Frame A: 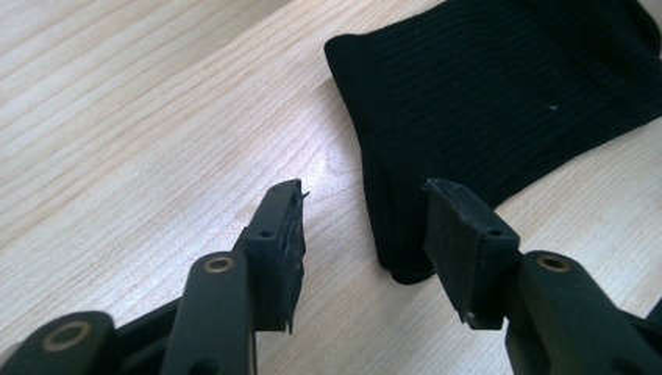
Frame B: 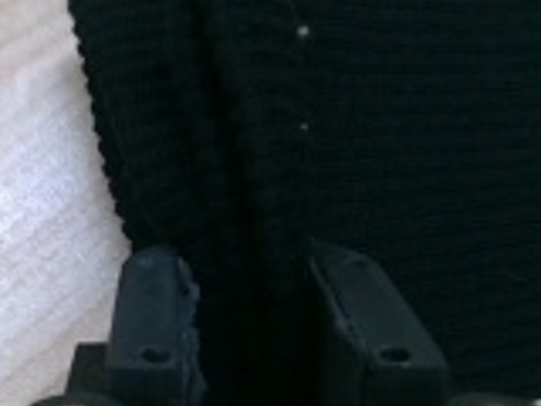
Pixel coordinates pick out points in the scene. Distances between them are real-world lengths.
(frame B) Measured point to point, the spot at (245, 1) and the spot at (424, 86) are 3.8 cm apart.
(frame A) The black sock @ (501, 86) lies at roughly 14.4 cm from the camera.
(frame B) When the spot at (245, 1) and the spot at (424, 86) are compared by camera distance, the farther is the spot at (424, 86).
